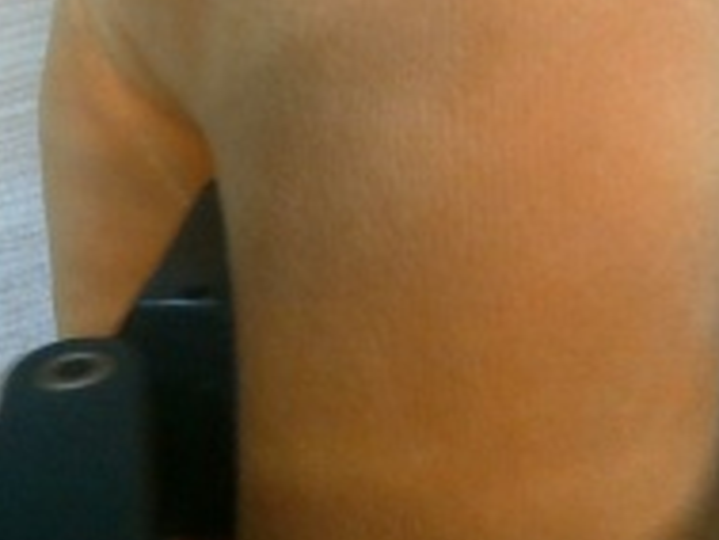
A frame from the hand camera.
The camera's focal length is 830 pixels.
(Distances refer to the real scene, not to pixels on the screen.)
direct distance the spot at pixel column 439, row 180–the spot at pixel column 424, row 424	2.1 centimetres
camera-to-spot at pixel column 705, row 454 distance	7.3 centimetres
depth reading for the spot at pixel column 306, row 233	7.4 centimetres
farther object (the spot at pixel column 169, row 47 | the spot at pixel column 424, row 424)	The spot at pixel column 169, row 47
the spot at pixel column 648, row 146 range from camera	7.1 centimetres
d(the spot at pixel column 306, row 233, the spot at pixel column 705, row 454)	4.0 centimetres
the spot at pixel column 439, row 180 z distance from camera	7.0 centimetres
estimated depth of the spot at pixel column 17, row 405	6.9 centimetres
